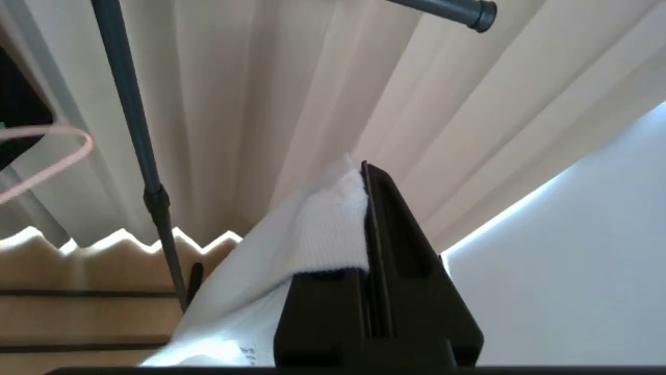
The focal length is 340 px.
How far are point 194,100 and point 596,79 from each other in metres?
0.862

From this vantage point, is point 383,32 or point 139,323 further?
point 139,323

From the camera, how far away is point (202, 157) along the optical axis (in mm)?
856

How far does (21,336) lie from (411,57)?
53.14 inches

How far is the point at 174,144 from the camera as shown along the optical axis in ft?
2.665

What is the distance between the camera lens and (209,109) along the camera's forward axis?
74.2 centimetres

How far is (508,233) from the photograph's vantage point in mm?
1191

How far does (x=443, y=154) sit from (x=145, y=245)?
1.088 m

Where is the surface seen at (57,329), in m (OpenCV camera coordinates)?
(-0.856, 0.443, 1.049)

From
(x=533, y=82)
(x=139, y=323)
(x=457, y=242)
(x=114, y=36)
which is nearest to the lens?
(x=114, y=36)

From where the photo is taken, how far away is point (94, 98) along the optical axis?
66.6 cm

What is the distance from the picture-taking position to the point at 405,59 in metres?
0.661

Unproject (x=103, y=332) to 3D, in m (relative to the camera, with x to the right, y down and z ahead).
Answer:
(-0.733, 0.466, 1.080)

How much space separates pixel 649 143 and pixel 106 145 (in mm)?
1291

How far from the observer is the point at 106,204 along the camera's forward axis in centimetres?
105.9

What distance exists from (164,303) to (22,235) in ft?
1.767

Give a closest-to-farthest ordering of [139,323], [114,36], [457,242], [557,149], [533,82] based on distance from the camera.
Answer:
[114,36], [533,82], [557,149], [139,323], [457,242]

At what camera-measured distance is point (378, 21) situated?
0.599 m

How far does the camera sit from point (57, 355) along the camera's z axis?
1014 millimetres

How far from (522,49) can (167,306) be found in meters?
1.280

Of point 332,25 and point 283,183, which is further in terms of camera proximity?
point 283,183

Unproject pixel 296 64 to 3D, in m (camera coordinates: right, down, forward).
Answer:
(-0.068, -0.246, 0.668)

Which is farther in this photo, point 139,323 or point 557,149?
point 139,323
